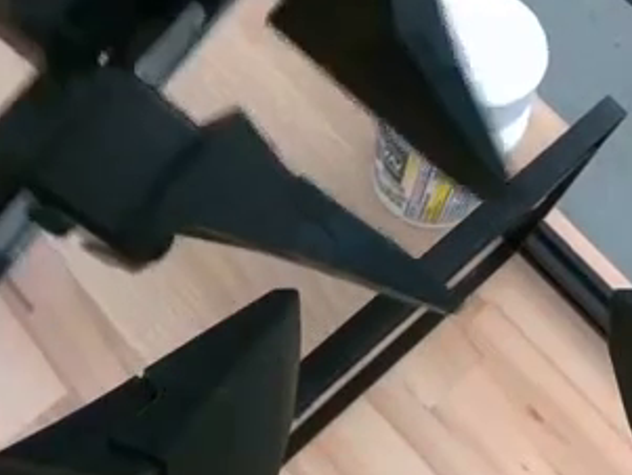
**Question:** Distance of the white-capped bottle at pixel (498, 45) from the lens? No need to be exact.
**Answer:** around 8 inches

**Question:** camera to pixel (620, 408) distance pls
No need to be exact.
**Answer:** around 15 inches

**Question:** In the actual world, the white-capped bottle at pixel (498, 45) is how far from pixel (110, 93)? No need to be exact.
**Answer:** around 5 inches

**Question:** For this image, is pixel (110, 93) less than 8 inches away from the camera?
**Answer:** yep

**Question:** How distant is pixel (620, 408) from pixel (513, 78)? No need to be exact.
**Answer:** around 11 inches

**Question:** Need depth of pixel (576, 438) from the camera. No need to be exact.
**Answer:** around 15 inches

